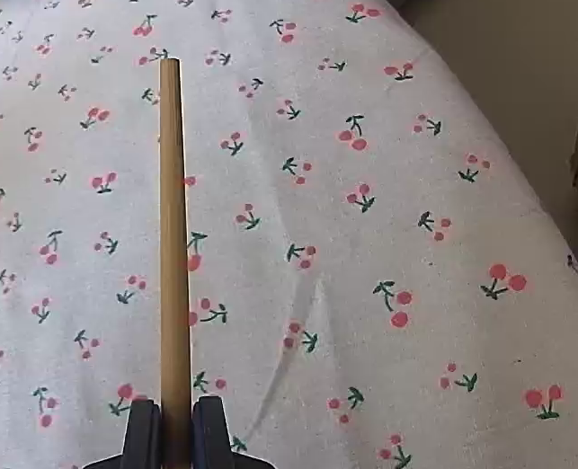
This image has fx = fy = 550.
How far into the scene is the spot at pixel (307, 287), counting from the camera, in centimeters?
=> 20.9 cm
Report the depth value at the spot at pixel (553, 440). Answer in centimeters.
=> 16.2 cm
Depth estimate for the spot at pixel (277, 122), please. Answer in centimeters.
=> 24.7 cm
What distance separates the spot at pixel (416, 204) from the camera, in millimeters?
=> 212 mm
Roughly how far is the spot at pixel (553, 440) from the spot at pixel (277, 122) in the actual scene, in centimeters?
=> 17.3 cm
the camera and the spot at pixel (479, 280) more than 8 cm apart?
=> Yes
